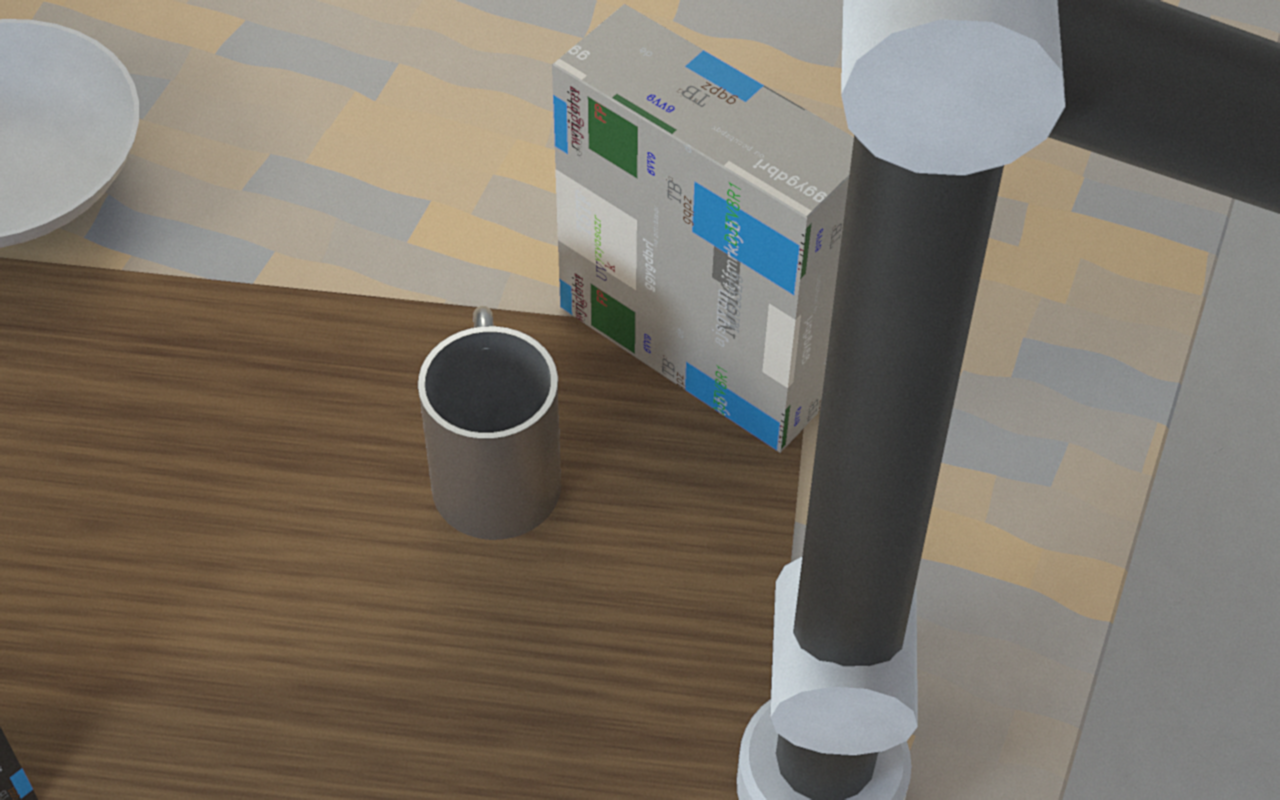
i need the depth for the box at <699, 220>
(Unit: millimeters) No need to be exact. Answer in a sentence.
That's 1024 millimetres.
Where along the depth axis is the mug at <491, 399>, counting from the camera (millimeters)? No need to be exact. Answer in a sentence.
I'd estimate 1096 millimetres.
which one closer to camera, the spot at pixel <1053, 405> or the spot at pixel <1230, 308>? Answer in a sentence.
The spot at pixel <1053, 405> is nearer.
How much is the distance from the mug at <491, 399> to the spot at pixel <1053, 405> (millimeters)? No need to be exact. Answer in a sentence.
My estimate is 307 millimetres.
